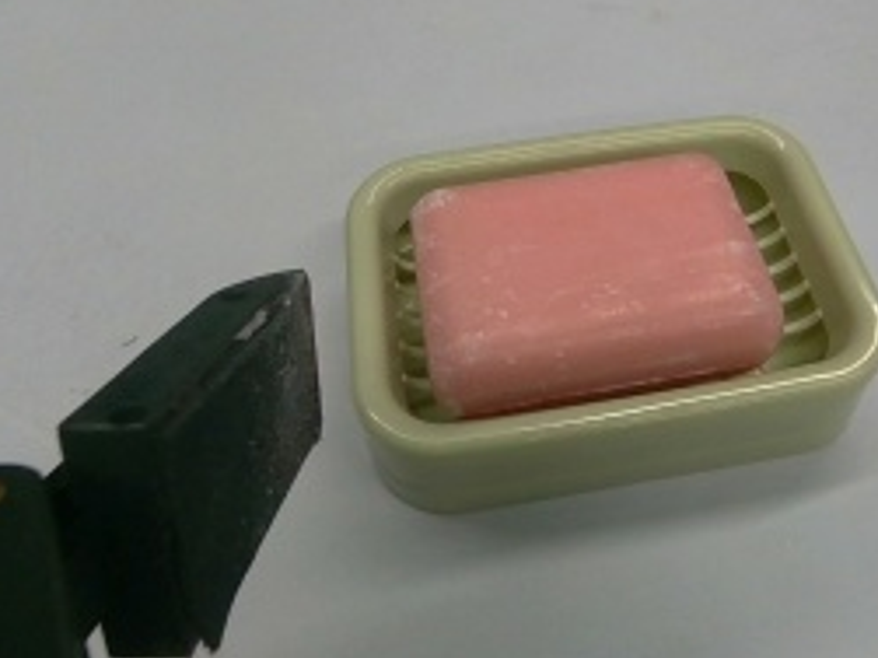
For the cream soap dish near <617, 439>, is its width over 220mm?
No.
